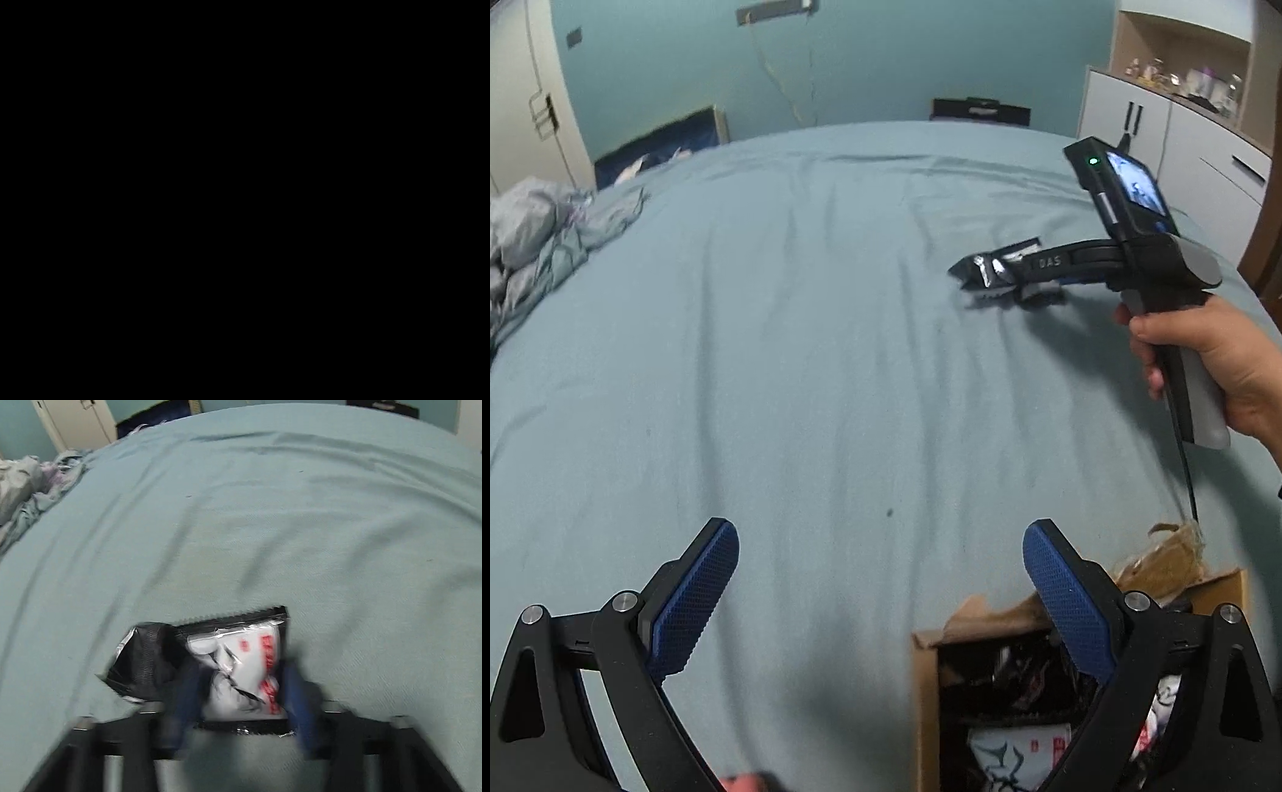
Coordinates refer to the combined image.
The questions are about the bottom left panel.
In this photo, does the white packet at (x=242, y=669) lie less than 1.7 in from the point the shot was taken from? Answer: Nope.
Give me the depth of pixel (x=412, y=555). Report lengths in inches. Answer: 5.6 in.
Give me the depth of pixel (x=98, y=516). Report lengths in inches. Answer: 10.6 in.
